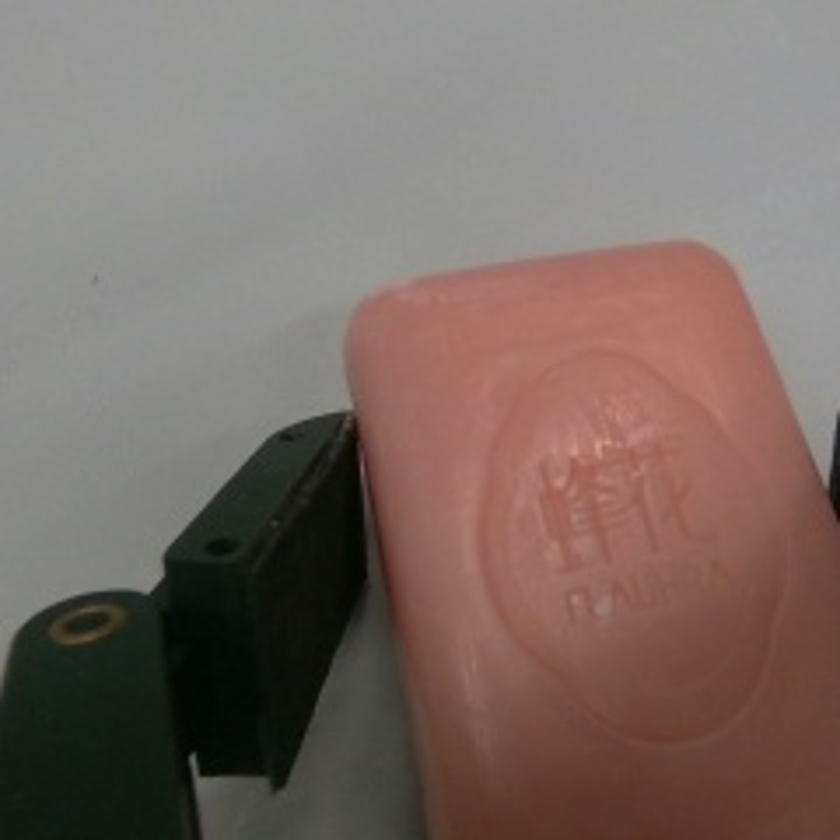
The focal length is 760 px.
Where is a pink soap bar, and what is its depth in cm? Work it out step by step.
Location: (656, 687)
Edge pixels: (394, 607), (835, 528)
Apparent span = sqrt((835 - 394)**2 + (607 - 528)**2) = 448 px
True span ~ 5.0 cm
Depth = focal length * true span / apparent span = 760 * 5.0 / 448 = 8.5 cm
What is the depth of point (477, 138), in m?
0.138
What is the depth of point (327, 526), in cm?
8.1
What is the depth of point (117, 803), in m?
0.046
